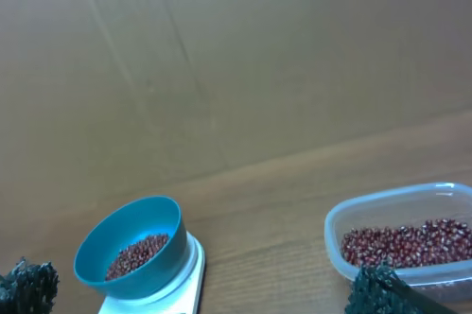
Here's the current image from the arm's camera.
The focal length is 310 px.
Question: Should the blue bowl at 148,217 go left or right if it is to be horizontally centred in this photo?
a: right
b: left
Answer: a

Question: Robot gripper fingers open to 14 in: is the blue bowl at 148,217 too wide to fit between them?
a: No
b: Yes
Answer: a

